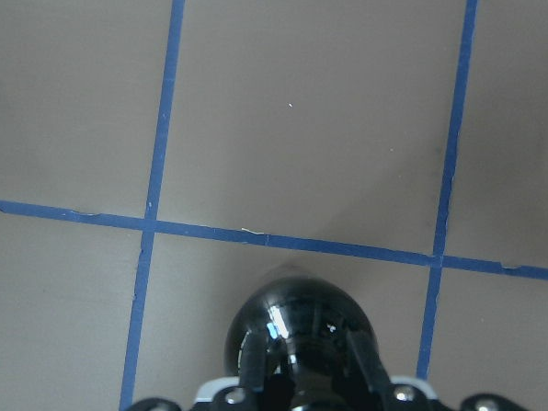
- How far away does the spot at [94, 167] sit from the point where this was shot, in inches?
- 13.9 in.
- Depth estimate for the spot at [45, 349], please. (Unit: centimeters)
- 35.3 cm.
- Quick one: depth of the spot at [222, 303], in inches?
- 14.0 in.
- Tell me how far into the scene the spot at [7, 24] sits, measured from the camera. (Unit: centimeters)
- 35.2 cm.
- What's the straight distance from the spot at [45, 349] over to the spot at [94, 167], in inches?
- 6.2 in.
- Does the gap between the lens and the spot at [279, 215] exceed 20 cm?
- Yes.
